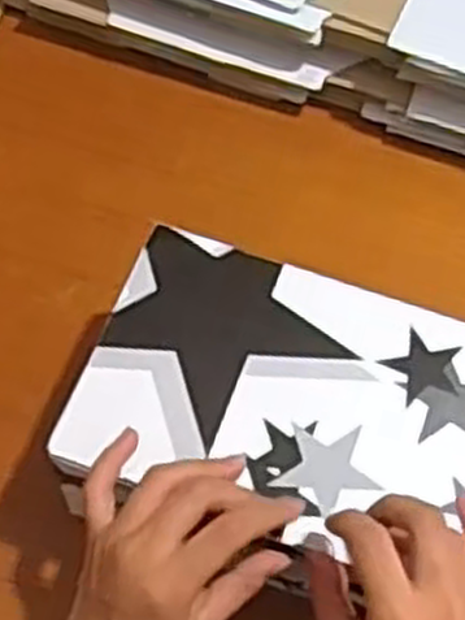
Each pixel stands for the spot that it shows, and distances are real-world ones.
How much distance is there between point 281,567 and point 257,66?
0.377 meters

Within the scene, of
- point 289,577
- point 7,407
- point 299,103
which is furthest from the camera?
point 299,103

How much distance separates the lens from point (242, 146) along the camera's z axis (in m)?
0.729

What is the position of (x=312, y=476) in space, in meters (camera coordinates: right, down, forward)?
(0.040, 0.083, 0.506)

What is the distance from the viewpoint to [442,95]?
0.696 m

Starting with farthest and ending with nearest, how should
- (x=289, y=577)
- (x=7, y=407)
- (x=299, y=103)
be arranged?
(x=299, y=103) > (x=7, y=407) > (x=289, y=577)

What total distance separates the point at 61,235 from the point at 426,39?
0.276m

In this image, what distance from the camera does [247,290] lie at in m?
0.554

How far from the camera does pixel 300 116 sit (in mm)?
742

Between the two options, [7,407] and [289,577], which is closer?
[289,577]

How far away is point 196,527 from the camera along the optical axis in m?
0.460

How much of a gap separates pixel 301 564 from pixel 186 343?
128 millimetres

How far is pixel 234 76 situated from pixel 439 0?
0.157 metres

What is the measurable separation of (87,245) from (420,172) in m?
0.241

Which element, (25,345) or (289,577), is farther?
(25,345)

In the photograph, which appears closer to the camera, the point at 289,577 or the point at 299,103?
the point at 289,577

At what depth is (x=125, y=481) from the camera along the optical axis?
19.57 inches

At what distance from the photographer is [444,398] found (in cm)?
52.6

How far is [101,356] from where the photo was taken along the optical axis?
53.1cm

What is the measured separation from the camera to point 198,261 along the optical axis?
0.559 m

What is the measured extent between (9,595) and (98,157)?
30.7 cm

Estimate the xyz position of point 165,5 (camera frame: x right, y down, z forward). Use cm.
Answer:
(-4.6, -21.3, 72.1)

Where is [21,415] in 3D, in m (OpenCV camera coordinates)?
(-0.128, 0.064, 0.622)
